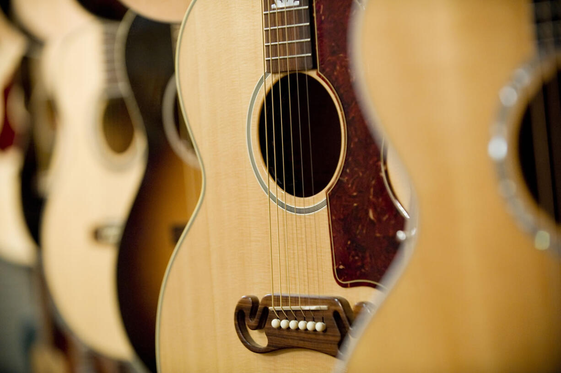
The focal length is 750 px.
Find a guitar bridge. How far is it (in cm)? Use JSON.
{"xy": [297, 322], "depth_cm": 68.0}
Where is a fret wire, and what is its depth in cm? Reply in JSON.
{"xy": [289, 56], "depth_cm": 69.5}
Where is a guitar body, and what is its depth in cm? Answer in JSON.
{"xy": [156, 185], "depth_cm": 87.6}
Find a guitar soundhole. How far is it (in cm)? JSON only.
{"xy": [300, 135], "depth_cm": 70.5}
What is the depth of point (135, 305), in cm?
88.4
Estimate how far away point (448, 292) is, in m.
0.57
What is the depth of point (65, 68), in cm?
99.7
